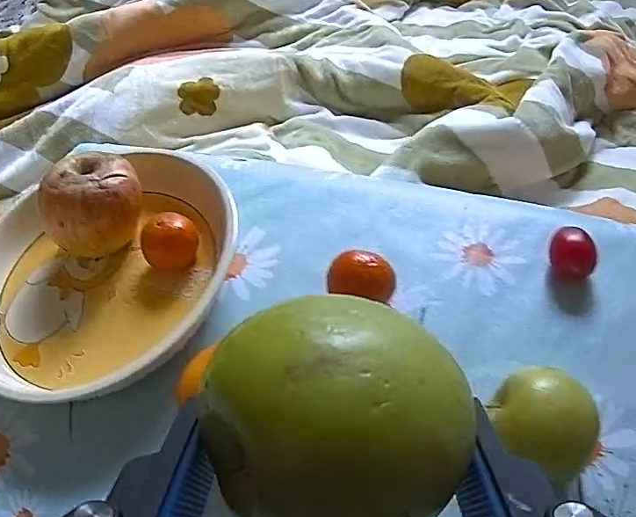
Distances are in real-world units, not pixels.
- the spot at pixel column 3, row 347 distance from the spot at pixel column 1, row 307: 3.5 centimetres.
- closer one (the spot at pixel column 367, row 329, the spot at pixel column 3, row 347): The spot at pixel column 367, row 329.
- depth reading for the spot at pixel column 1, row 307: 32.7 centimetres.
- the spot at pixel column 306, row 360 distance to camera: 8.6 centimetres.
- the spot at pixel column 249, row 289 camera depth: 32.5 centimetres.
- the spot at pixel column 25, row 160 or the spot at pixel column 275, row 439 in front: The spot at pixel column 275, row 439.
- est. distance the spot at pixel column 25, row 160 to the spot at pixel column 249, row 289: 61.9 centimetres.
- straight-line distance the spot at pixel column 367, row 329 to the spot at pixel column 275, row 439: 2.4 centimetres.
